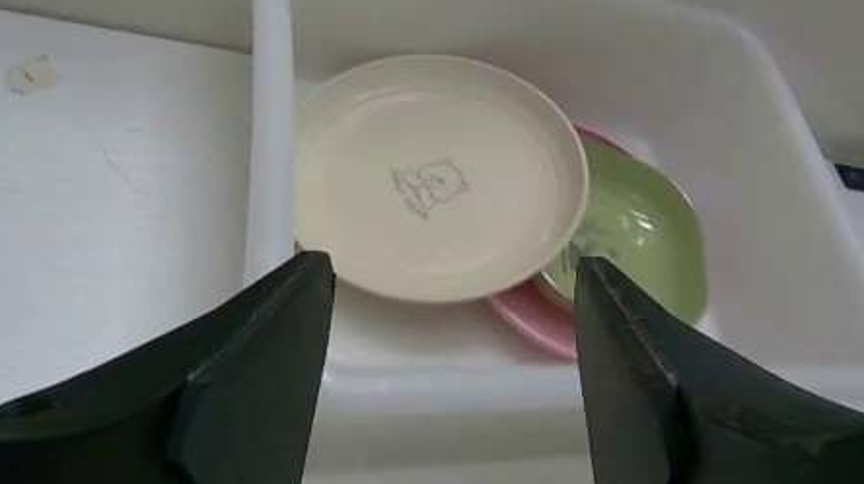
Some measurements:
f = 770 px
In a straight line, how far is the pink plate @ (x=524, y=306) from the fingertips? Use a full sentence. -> Right now, the pink plate @ (x=524, y=306) is 332mm from the gripper tips.
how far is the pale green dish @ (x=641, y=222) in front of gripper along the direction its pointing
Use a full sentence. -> Counting only the direction the gripper points, the pale green dish @ (x=641, y=222) is ahead of the jaw tips by 255mm.
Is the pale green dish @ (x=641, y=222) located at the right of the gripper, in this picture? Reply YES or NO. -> YES
